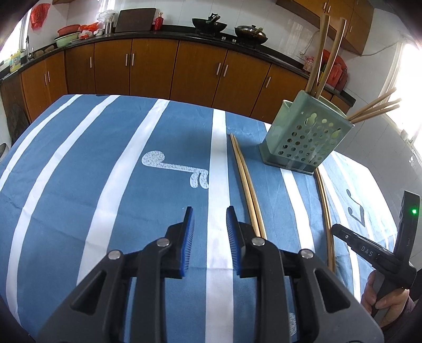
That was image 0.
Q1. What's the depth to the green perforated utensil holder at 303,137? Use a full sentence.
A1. In this image, the depth of the green perforated utensil holder at 303,137 is roughly 228 millimetres.

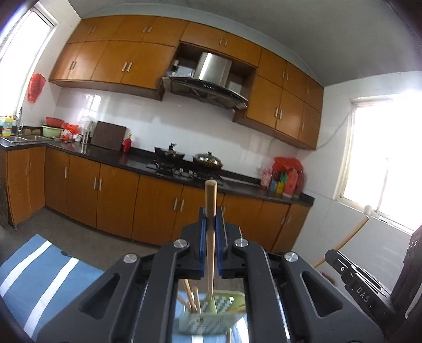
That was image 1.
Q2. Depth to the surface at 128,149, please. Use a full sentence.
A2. Relative to the camera, the surface at 128,149 sits at a depth of 1644 millimetres.

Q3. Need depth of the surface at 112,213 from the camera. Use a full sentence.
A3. The camera's distance to the surface at 112,213 comes out to 1253 millimetres.

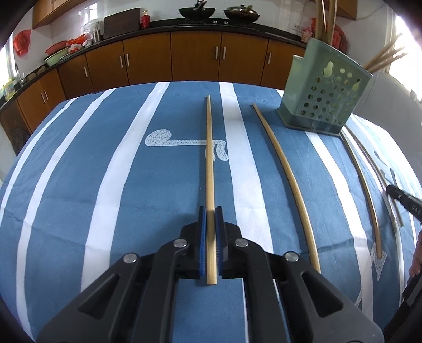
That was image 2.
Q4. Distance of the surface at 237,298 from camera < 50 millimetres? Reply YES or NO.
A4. NO

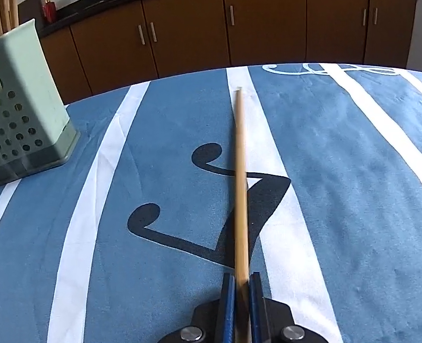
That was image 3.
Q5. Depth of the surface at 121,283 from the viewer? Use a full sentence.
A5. The range from the camera to the surface at 121,283 is 134 millimetres.

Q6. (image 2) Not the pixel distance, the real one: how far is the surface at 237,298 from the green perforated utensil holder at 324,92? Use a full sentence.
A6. The real-world distance between the surface at 237,298 and the green perforated utensil holder at 324,92 is approximately 259 millimetres.

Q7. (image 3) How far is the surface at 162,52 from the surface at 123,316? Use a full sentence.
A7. The 3D distance between the surface at 162,52 and the surface at 123,316 comes to 1331 millimetres.

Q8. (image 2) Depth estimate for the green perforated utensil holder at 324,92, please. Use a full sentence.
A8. The depth of the green perforated utensil holder at 324,92 is 166 millimetres.

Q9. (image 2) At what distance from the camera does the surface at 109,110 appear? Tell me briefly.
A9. The depth of the surface at 109,110 is 228 millimetres.

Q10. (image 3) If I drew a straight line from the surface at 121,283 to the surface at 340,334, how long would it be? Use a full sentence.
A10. The distance separating the surface at 121,283 and the surface at 340,334 is roughly 118 millimetres.

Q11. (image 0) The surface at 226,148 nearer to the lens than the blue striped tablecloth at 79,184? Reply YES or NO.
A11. NO

